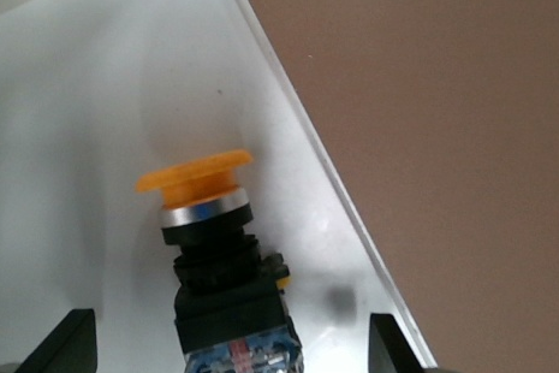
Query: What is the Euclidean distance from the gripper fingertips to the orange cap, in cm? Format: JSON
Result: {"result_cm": 5.6}
